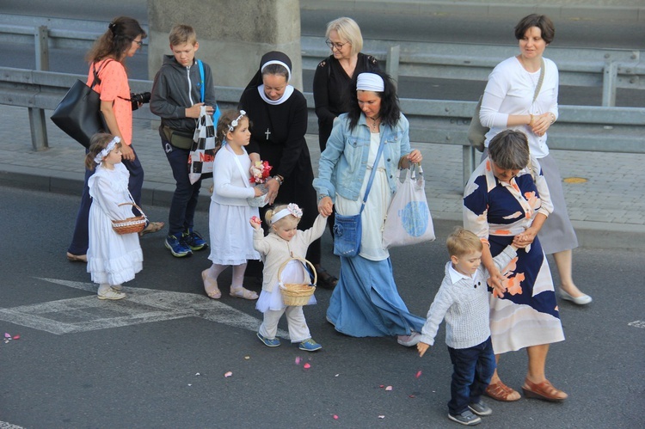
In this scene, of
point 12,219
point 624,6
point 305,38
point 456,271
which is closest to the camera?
point 456,271

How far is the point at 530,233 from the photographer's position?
9.26m

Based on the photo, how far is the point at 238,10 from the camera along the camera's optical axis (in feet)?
66.5

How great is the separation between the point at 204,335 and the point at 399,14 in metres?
35.9

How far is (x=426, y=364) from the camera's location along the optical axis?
10.6 metres

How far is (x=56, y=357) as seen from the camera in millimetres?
10643

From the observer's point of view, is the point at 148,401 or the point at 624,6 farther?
the point at 624,6

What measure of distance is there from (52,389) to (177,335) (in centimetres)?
160

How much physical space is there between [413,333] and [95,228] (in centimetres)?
258

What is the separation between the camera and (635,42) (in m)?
38.5

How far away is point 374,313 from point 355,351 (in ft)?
1.08

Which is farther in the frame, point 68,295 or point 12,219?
point 12,219

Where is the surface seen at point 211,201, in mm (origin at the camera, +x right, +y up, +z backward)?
(-798, 93, -12517)

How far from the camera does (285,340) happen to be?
37.0ft

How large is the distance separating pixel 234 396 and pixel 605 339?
271 centimetres

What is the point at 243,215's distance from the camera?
487 inches

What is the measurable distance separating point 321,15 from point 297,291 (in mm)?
34651

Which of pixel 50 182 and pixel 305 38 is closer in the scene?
pixel 50 182

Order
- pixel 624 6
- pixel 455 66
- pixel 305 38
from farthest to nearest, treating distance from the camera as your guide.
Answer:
pixel 624 6
pixel 305 38
pixel 455 66

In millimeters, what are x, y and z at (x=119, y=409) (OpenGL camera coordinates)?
(-1100, -1061, -9422)

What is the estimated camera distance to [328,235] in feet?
51.2

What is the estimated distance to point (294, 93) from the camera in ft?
41.0

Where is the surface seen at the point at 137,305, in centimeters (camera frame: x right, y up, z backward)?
(-132, -65, -1232)
